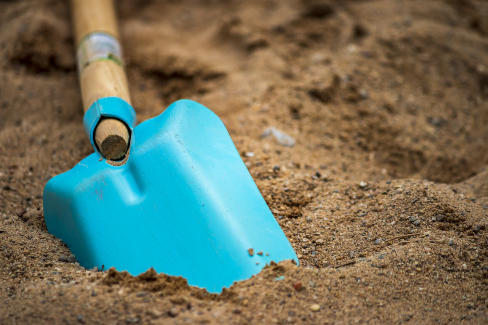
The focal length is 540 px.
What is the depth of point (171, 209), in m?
0.247
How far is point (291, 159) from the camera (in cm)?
31.0
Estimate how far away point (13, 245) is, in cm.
25.2
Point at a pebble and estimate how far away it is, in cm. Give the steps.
Location: (279, 136)
Edge pixels: (264, 130), (294, 143)
Size in the image = √((294 − 264)² + (143 − 130)²) = 33 px
Actual size ≈ 2.0 cm
Depth = focal length × actual size / size in the image = 540 × 2.0 / 33 = 32.7 cm
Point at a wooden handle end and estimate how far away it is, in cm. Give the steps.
Location: (112, 138)
Edge pixels: (107, 118), (117, 159)
Size in the image = √((117 − 107)² + (159 − 118)²) = 42 px
Actual size ≈ 2.1 cm
Depth = focal length × actual size / size in the image = 540 × 2.1 / 42 = 27.0 cm
